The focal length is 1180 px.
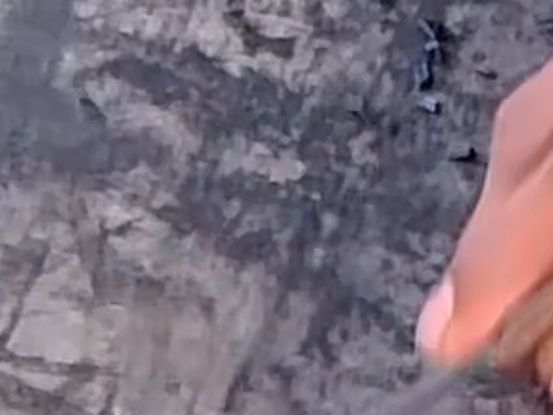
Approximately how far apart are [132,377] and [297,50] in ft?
0.271

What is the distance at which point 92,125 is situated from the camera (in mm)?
256

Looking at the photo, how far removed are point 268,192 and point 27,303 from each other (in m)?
0.057

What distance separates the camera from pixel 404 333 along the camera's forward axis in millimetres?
252

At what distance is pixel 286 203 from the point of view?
25.6 centimetres

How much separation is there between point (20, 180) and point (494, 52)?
0.363 ft

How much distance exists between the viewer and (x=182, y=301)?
247mm

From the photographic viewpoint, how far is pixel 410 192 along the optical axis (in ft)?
0.855

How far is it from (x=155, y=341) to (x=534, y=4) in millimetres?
117

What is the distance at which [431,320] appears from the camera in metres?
0.208

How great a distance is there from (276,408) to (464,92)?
0.083m

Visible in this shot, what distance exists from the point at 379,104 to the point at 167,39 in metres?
0.050

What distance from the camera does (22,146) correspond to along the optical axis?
252 mm

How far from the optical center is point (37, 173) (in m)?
0.251

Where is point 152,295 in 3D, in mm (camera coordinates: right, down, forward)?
(-26, 19, 247)

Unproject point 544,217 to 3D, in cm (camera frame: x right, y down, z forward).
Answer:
(4.1, 0.1, 18.7)

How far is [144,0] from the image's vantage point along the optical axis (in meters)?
0.266

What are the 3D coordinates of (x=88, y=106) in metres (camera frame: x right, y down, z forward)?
(-0.041, -0.022, 0.257)
